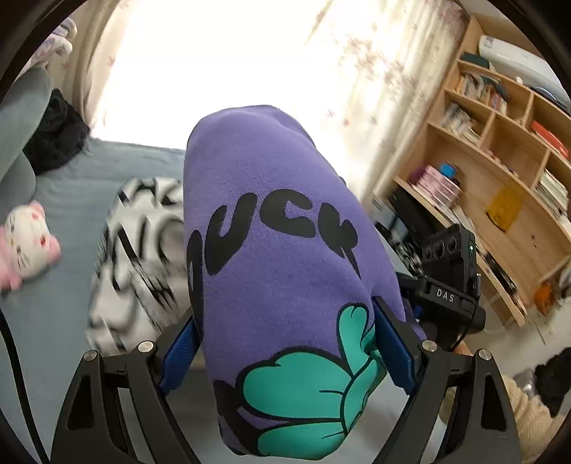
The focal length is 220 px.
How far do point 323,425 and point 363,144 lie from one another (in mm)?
1329

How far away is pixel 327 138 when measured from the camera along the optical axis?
1.132m

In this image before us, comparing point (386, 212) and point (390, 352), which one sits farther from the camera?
point (386, 212)

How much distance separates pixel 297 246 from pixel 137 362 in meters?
0.078

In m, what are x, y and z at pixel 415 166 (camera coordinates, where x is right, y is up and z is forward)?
(0.889, 0.508, 1.227)

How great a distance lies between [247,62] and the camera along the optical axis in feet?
2.483

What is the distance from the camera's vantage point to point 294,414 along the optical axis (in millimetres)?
64

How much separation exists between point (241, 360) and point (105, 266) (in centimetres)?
28.7

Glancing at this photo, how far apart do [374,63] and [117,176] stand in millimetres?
1345

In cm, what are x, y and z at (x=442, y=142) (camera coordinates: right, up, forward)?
(108.8, 68.7, 110.3)

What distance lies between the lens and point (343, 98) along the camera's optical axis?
97.6 centimetres

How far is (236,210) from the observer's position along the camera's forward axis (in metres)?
0.090

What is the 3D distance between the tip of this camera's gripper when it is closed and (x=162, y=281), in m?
0.202

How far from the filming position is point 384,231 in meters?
1.353

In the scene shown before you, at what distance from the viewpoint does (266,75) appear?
825mm

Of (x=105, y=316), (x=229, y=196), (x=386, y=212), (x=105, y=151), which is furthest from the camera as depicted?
(x=386, y=212)

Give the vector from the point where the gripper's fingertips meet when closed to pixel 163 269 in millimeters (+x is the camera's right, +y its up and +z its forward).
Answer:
(-163, -3, 137)

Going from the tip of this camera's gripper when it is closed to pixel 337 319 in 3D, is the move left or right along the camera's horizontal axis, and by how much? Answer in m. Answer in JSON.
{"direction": "right", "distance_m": 0.020}

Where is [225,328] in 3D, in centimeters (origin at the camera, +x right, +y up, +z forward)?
(-2.2, -3.3, 7.7)

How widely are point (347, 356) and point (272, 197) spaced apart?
2.81 inches

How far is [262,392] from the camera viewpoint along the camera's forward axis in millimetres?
67

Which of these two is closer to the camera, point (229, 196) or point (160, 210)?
point (229, 196)

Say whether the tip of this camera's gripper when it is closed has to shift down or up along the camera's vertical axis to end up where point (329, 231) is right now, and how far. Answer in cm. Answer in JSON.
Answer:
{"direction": "up", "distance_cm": 3.9}

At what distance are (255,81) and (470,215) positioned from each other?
57.03 inches

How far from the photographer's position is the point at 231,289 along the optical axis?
8.0 centimetres

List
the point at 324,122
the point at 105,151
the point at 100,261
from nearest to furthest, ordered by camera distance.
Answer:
the point at 100,261 → the point at 105,151 → the point at 324,122

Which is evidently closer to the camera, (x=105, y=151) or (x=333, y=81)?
(x=105, y=151)
